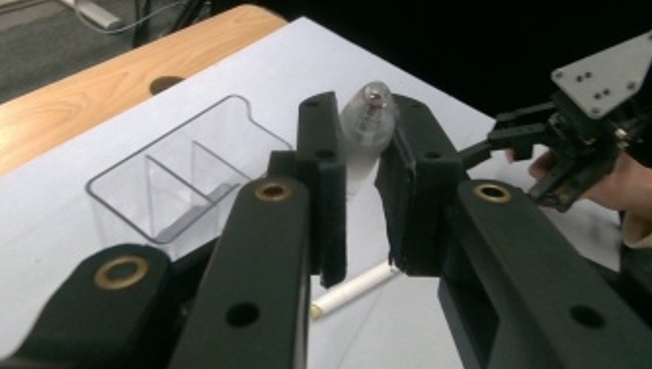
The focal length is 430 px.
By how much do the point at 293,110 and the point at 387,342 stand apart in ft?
0.891

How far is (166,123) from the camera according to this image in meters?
0.419

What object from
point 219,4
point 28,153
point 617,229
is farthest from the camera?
point 219,4

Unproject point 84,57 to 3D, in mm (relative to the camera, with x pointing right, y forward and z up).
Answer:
(-811, 1411, 427)

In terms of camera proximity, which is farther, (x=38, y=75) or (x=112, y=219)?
(x=38, y=75)

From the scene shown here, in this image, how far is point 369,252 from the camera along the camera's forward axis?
14.76 inches

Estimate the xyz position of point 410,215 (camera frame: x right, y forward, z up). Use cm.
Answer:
(1.8, 9.0, -0.7)

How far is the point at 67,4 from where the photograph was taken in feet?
5.123

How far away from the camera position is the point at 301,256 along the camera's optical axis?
0.215ft

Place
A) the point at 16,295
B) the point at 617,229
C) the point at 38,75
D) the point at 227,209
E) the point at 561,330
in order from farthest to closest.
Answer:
the point at 38,75 → the point at 617,229 → the point at 16,295 → the point at 227,209 → the point at 561,330

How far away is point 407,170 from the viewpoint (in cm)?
8.9

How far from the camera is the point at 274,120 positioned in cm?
46.2

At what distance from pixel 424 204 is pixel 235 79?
1.454ft

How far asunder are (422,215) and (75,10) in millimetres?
1872

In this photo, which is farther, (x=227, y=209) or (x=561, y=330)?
(x=227, y=209)

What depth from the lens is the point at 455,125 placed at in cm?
53.7

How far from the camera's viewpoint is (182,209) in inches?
11.24

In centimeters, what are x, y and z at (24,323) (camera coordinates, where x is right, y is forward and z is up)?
(-19.2, 27.3, -8.8)

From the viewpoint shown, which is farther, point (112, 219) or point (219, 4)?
point (219, 4)

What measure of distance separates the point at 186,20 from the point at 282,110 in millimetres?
1176

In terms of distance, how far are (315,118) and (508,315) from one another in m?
0.061

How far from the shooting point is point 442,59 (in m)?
0.994

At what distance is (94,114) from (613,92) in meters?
0.470
